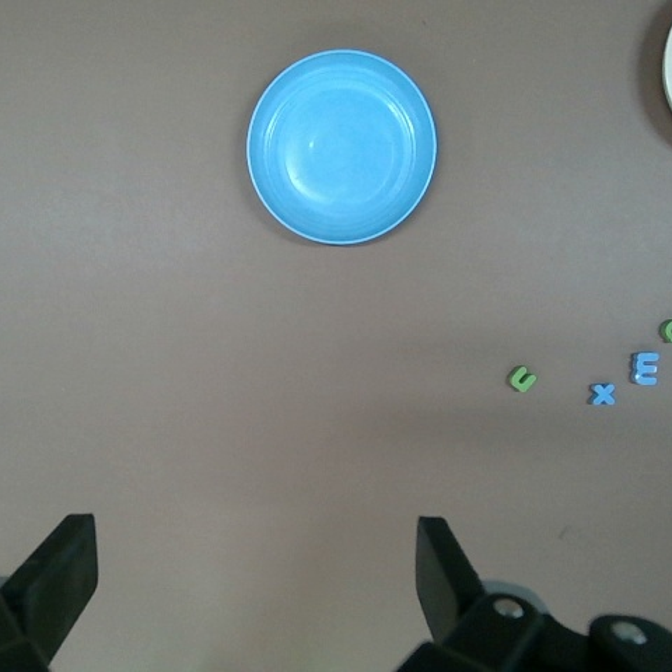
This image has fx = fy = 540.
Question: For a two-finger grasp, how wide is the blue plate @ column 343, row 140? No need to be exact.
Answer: The blue plate @ column 343, row 140 is approximately 20 cm in width.

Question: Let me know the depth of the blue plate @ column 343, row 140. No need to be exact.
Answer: The picture puts the blue plate @ column 343, row 140 at a depth of 59 cm.

